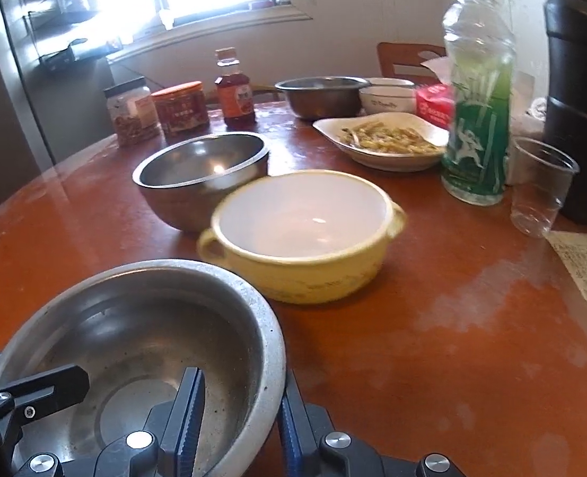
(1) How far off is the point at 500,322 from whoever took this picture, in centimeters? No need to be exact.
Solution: 17cm
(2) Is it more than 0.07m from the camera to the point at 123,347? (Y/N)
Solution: Y
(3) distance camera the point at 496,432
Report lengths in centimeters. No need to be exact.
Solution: 12cm
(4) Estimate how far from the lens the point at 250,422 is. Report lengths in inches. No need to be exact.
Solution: 3in
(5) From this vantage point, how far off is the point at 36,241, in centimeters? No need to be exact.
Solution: 32cm
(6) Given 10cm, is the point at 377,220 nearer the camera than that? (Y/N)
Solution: N
